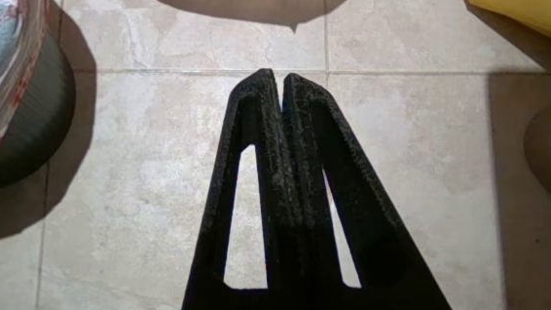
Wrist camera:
depth of the bin located at (34, 116)
(in mm) Answer in a sentence.
Answer:
The bin located at (34, 116) sits 576 millimeters from the camera.
depth of the surface at (148, 228)
(in mm) Answer in a sentence.
Answer:
The surface at (148, 228) sits 664 millimeters from the camera.
depth of the surface at (85, 116)
(in mm) Answer in a sentence.
Answer:
The surface at (85, 116) sits 681 millimeters from the camera.
depth of the surface at (502, 105)
(in mm) Answer in a sentence.
Answer:
The surface at (502, 105) sits 712 millimeters from the camera.
depth of the surface at (367, 82)
(in mm) Answer in a sentence.
Answer:
The surface at (367, 82) sits 706 millimeters from the camera.
depth of the surface at (434, 50)
(in mm) Answer in a sentence.
Answer:
The surface at (434, 50) sits 717 millimeters from the camera.
